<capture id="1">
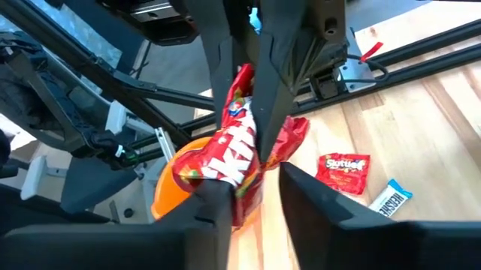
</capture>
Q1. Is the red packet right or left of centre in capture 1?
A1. Right

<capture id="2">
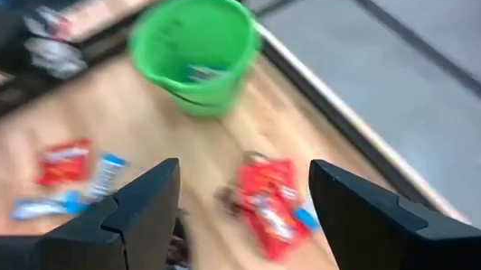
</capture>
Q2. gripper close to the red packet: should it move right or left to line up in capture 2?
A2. Left

